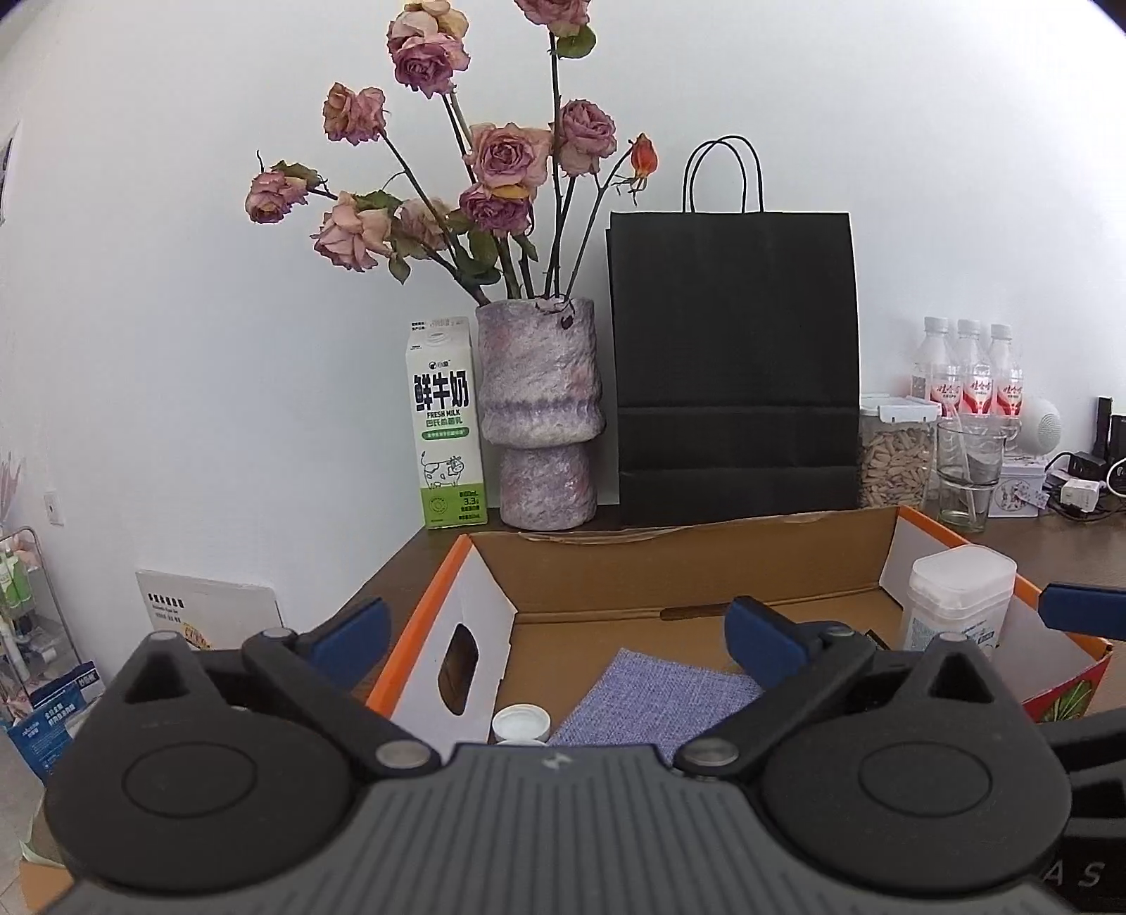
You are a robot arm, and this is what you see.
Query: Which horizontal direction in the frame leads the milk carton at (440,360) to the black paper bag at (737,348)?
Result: right
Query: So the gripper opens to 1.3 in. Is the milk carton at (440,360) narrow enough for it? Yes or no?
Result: no
